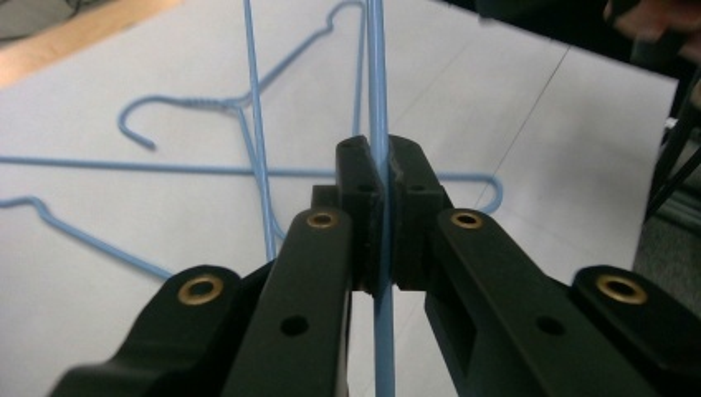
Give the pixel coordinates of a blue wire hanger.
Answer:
[379, 100]

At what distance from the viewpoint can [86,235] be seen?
0.234 metres

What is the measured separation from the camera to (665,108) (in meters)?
0.334

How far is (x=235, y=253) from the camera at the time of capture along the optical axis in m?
0.234

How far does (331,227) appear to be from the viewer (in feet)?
0.256

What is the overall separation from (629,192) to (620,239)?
0.048m

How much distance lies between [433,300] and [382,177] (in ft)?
0.127

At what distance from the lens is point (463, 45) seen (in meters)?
0.383

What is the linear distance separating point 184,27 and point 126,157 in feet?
0.607

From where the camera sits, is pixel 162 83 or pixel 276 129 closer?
pixel 276 129

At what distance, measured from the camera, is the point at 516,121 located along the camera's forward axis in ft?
1.043

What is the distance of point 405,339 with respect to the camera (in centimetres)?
20.8

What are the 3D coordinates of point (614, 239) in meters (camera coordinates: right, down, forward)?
(0.187, 0.029, 0.253)

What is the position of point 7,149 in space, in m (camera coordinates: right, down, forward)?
(-0.264, -0.038, 0.274)

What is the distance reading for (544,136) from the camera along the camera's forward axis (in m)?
0.308

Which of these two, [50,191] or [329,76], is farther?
[329,76]

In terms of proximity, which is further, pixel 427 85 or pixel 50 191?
pixel 427 85

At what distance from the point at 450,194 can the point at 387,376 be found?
189mm
